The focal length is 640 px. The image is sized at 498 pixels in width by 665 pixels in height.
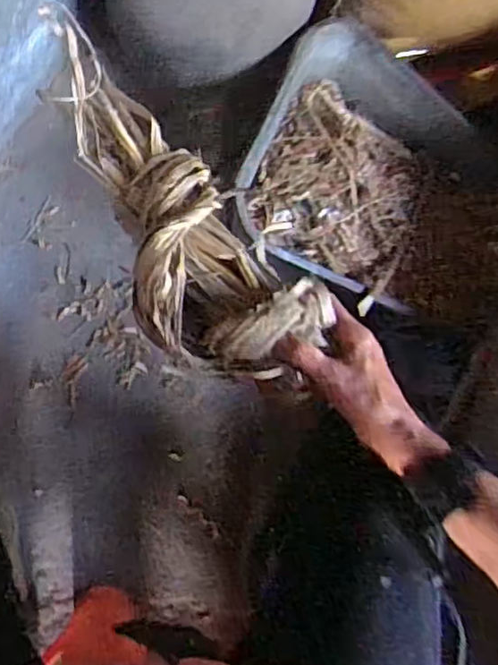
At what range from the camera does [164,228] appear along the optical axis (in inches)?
22.37

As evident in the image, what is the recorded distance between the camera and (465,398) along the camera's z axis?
1072 millimetres

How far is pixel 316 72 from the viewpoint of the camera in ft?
3.396

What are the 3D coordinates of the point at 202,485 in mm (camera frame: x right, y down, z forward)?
(-75, 205, 958)

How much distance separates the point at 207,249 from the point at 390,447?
0.226 meters

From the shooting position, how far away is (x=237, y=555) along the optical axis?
930 mm

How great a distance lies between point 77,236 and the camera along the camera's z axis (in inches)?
40.68

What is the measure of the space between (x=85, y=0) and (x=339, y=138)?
0.513 m

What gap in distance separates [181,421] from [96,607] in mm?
265

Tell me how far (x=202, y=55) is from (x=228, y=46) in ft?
0.144

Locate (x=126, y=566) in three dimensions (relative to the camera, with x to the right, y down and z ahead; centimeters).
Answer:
(-17.8, 31.1, 93.7)

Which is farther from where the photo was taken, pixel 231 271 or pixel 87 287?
pixel 87 287

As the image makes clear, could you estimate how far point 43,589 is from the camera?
89.7 centimetres

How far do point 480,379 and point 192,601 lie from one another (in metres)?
0.504

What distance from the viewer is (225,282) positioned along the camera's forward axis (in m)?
0.602

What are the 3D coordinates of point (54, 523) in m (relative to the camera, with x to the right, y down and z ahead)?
(-0.278, 0.260, 0.924)

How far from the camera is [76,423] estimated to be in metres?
0.965

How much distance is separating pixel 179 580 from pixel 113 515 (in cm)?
11.9

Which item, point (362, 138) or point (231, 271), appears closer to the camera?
point (231, 271)

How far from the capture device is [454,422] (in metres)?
1.113
